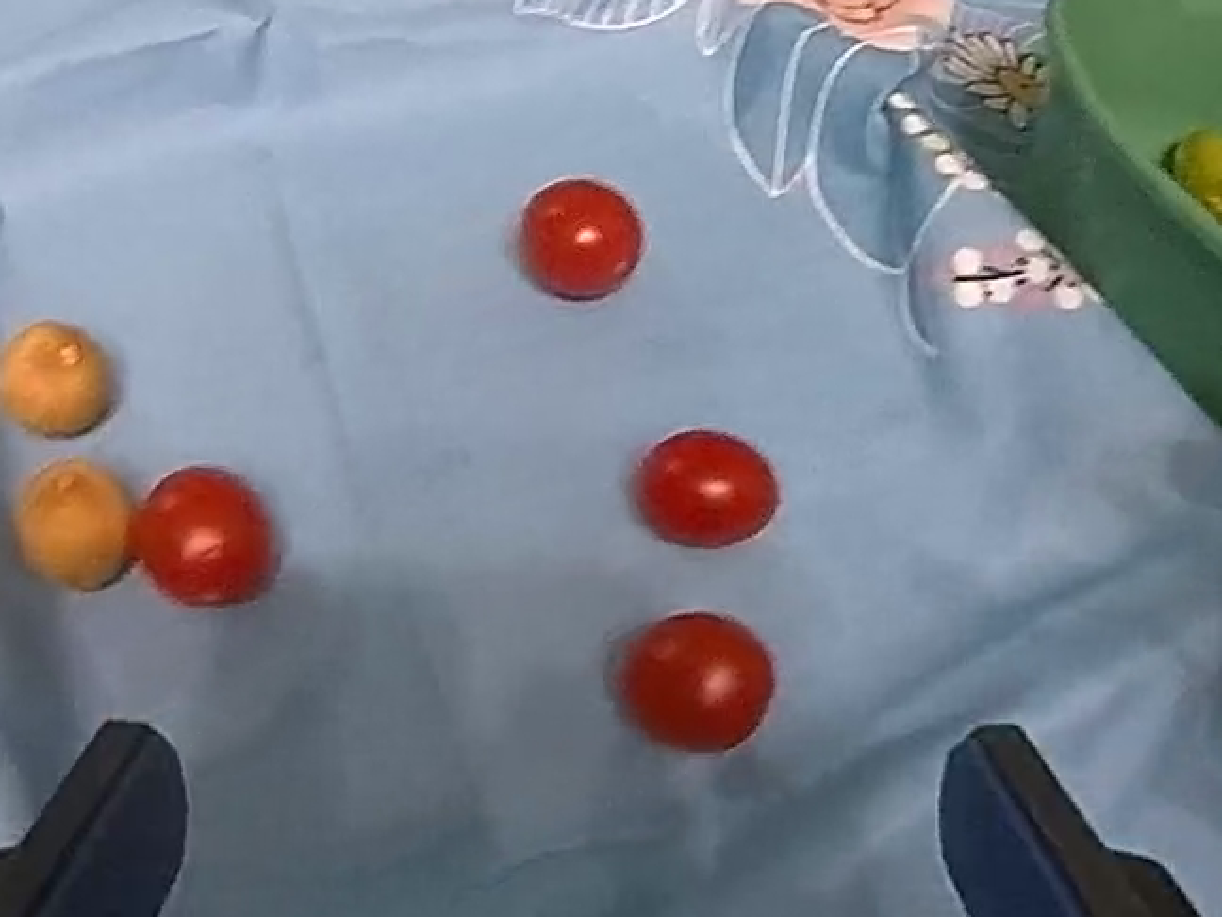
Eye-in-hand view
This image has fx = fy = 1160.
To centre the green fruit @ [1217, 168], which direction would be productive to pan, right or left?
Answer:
Right.
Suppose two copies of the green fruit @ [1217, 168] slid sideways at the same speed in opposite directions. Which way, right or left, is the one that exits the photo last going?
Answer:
Left.
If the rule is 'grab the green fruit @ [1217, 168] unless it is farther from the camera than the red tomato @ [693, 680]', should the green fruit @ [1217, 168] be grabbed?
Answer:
No.
